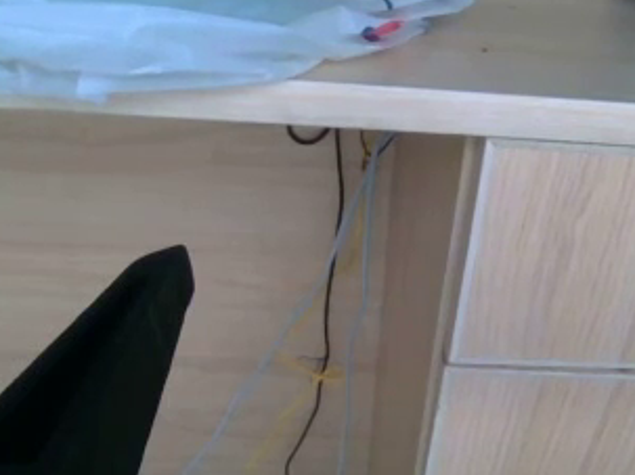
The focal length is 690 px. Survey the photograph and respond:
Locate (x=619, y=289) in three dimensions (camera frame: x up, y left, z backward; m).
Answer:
(-0.027, -0.151, -0.324)

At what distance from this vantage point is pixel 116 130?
0.82 meters

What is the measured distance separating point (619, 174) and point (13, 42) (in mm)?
236

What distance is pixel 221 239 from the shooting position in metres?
0.88

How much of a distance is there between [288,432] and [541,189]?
0.85 m

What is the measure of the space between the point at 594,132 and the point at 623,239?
63 millimetres

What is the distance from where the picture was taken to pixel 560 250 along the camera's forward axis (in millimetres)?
312

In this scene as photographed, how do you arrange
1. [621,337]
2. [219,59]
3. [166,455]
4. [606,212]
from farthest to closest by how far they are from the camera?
[166,455] > [621,337] > [606,212] > [219,59]

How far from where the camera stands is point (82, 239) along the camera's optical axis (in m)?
0.90

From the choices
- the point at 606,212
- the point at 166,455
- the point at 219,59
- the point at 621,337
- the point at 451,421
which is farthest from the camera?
the point at 166,455

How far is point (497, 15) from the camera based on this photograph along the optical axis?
14.13 inches

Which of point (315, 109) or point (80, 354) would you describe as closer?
point (80, 354)

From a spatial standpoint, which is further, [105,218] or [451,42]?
[105,218]

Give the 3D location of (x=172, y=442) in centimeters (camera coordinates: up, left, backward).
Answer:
(-33.5, 23.1, -110.6)

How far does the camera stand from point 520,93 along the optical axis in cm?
27.2

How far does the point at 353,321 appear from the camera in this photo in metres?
0.92

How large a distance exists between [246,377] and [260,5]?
815 millimetres

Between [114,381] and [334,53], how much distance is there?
21.0cm

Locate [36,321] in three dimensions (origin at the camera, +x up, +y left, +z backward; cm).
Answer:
(-12.1, 38.3, -98.7)

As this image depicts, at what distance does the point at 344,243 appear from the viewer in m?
0.85

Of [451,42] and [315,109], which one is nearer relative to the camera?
[315,109]

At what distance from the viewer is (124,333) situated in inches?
3.99

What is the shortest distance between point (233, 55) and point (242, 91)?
0.02m
